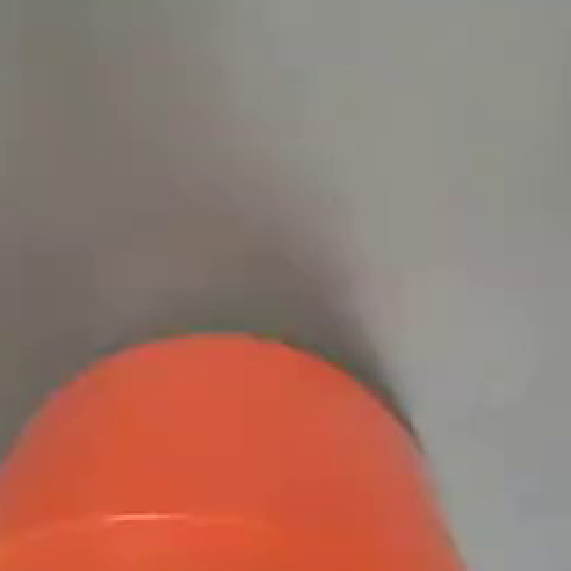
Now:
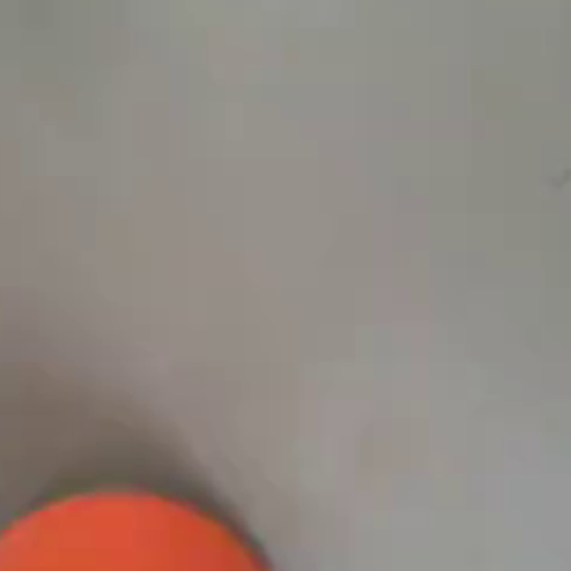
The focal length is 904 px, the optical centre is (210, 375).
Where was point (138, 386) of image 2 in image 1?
[345, 166]
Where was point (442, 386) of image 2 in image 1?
out of view
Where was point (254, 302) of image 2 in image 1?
[542, 74]
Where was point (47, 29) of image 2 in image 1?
out of view
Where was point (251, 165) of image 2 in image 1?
out of view
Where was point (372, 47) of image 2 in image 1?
out of view
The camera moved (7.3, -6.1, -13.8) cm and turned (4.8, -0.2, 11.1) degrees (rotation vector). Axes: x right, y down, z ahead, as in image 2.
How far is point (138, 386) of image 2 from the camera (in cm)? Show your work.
Same point in image 1: (345, 166)
Lens distortion: small
Without the rotation = (345, 166) rotated by (-4.8, 0.2, -11.1) degrees = (311, 222)
Shift in x = 311 − 138 = 173 px
Pixels from centre = 311 − 210 = 101 px
Depth = (focal length × move right − pixels from centre × move ahead) ÷ shift = (904 × 7.3 − 101 × (-13.8)) ÷ 173 = (6599.2 − (-1393.8)) ÷ 173 = 7993 ÷ 173 = 46.2 cm
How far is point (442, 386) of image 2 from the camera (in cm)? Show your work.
Same point in image 1: out of view, so can't triangulate
Depth ≈ 46.1 cm
